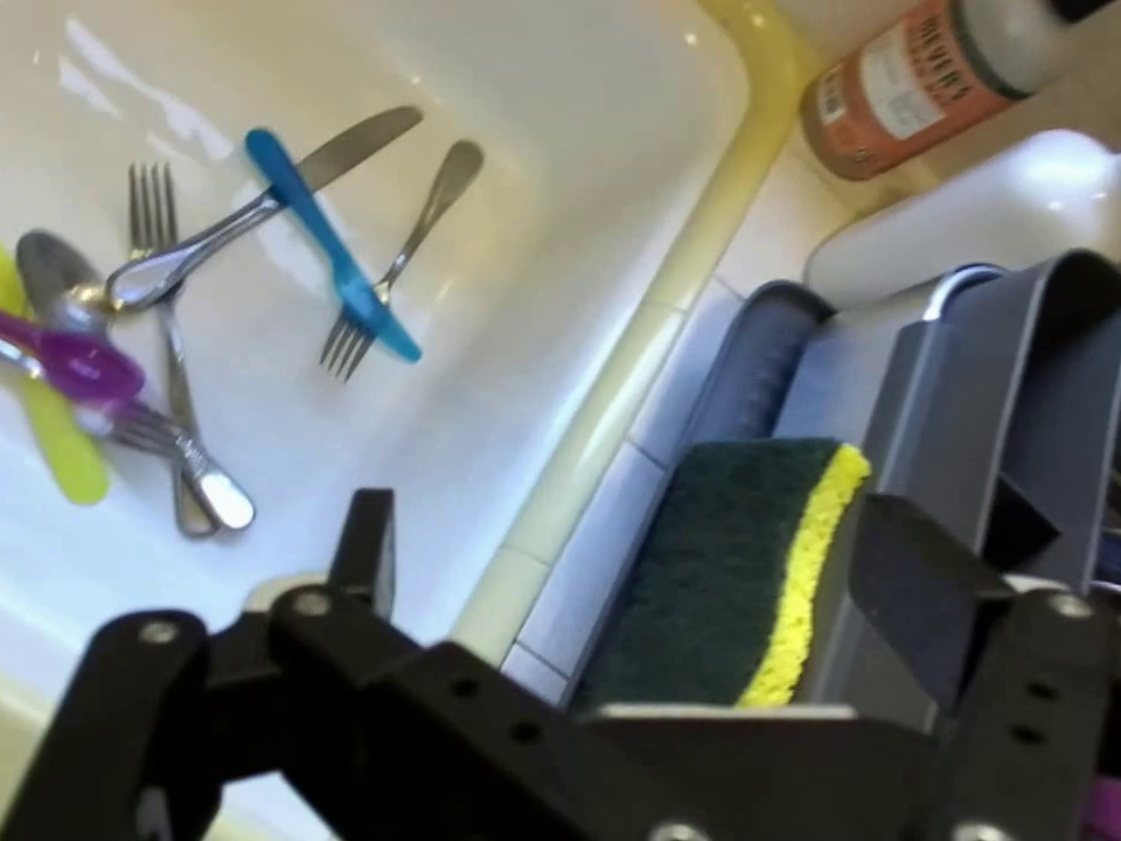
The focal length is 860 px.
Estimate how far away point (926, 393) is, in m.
0.30
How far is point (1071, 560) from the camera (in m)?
0.28
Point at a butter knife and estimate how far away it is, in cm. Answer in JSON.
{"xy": [378, 130], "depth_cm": 56.9}
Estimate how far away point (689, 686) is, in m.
0.28
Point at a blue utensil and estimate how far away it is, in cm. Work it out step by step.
Location: (270, 155)
Opposite edges: (250, 132), (400, 356)
Size in pixels = sqrt((400 - 250)**2 + (356 - 132)**2) = 270 px
Real size ~ 16.5 cm
Distance from the camera = focal length * real size / size in pixels = 860 * 16.5 / 270 = 52.6 cm
